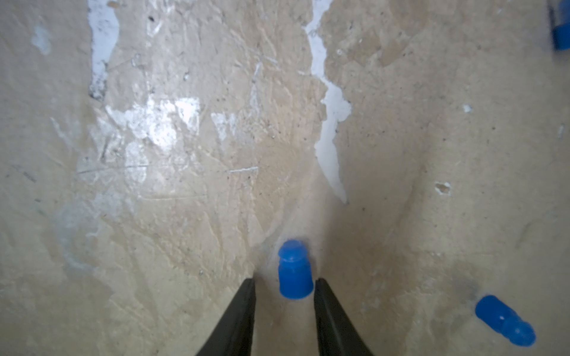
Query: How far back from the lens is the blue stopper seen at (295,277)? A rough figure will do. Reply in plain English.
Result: The camera sees the blue stopper seen at (295,277) at a depth of 9 cm.
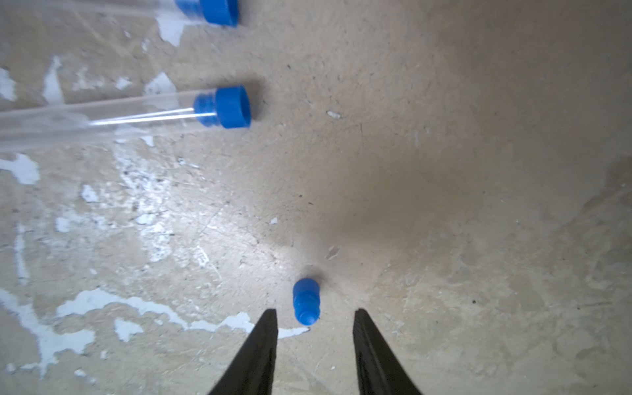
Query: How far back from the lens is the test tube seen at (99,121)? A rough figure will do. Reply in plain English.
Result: The camera sees the test tube seen at (99,121) at a depth of 10 cm.
